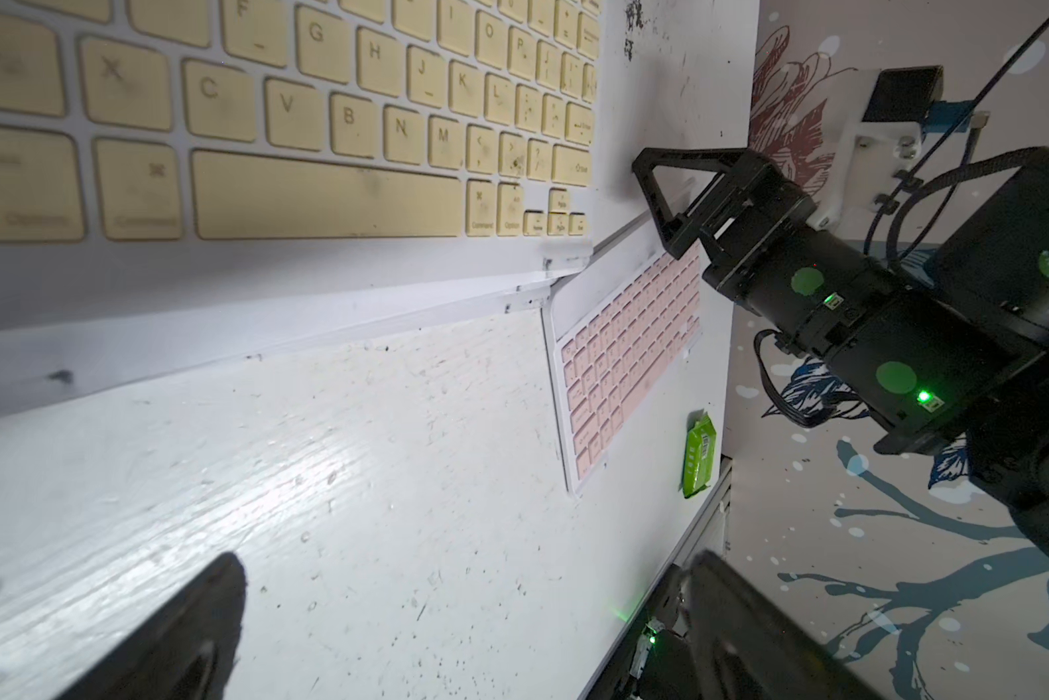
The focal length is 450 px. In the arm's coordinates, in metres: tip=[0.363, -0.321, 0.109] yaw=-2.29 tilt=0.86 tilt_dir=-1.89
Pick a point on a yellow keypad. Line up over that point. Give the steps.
Yellow keypad: at (136, 168)
Going straight down, the gripper lands at: (272, 442)
Gap right in the picture ≈ -0.038 m
Gap up in the picture ≈ 0.080 m
Picture right, in the arm's axes = (cos(yaw), sin(yaw)) = (cos(-2.29), sin(-2.29)) = (-0.659, -0.752)
Picture up, in the arm's axes = (-sin(yaw), cos(yaw)) = (0.752, -0.659)
Move = gap right × picture right + gap up × picture up = -0.038 × (-0.659, -0.752) + 0.080 × (0.752, -0.659) = (0.085, -0.024) m
New position = tip + move = (0.363, -0.321) + (0.085, -0.024) = (0.448, -0.345) m
Length of the move = √(0.085² + (-0.024)²) = 0.088 m
Lined up before the move (within 0.02 m)? 0.088 ≥ 0.02, so no
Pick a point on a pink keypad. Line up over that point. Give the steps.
Pink keypad: at (622, 350)
Going straight down, the gripper lands at: (272, 442)
Gap right in the picture ≈ 0.268 m
Gap up in the picture ≈ -0.015 m (as if seen from straight overhead; perspective puts the point's pixel above the landing spot)
Picture right, in the arm's axes = (cos(yaw), sin(yaw)) = (cos(-2.29), sin(-2.29)) = (-0.659, -0.752)
Picture up, in the arm's axes = (-sin(yaw), cos(yaw)) = (0.752, -0.659)
Move = gap right × picture right + gap up × picture up = 0.268 × (-0.659, -0.752) + (-0.015) × (0.752, -0.659) = (-0.188, -0.192) m
New position = tip + move = (0.363, -0.321) + (-0.188, -0.192) = (0.175, -0.513) m
Length of the move = √((-0.188)² + (-0.192)²) = 0.269 m
Lined up before the move (within 0.02 m)? 0.269 ≥ 0.02, so no
